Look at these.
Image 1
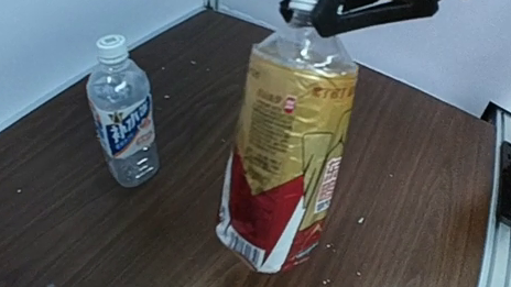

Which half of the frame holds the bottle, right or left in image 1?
left
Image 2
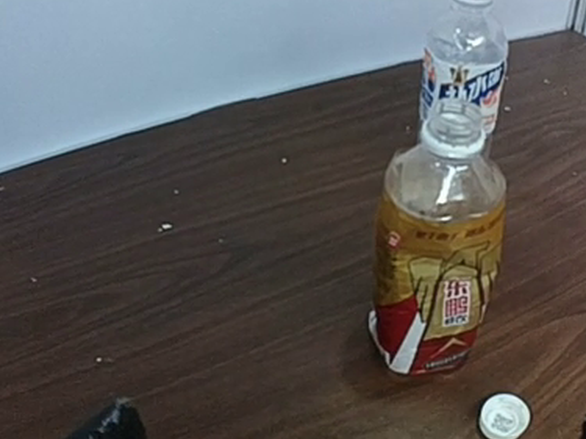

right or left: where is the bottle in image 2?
right
